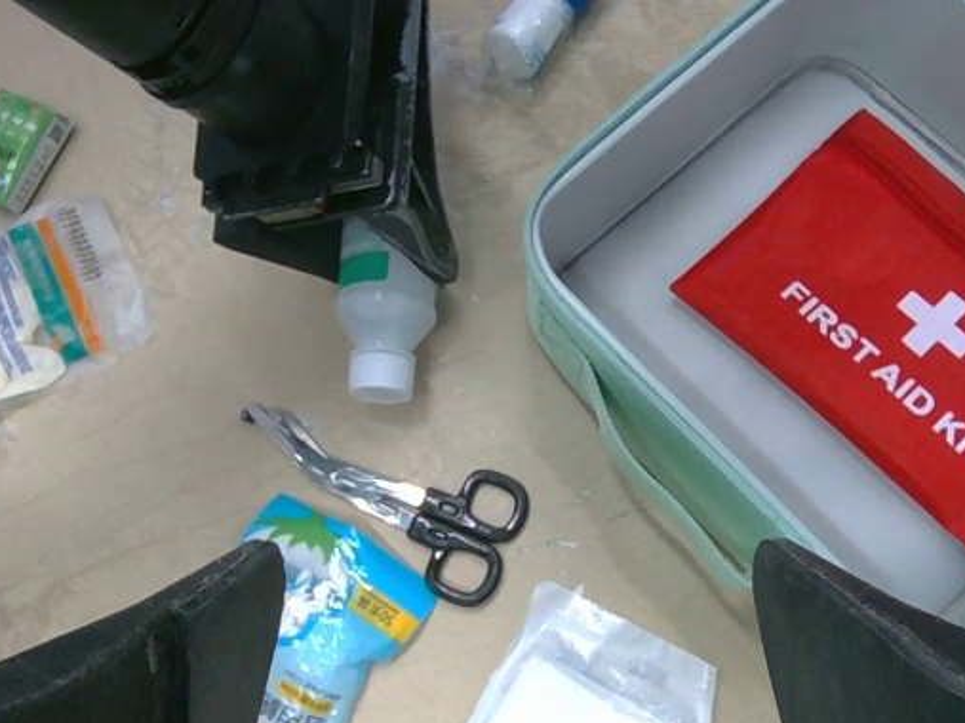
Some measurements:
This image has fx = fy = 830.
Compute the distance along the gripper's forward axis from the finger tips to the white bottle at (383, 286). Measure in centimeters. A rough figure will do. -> 21 centimeters forward.
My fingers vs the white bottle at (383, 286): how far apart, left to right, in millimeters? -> That's 60 millimeters left.
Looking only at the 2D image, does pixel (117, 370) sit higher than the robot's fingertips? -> Yes.
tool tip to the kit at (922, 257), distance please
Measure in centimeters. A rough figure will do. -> That's about 31 centimeters.
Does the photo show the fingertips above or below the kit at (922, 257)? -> The fingertips appear below the kit at (922, 257) in the photo.
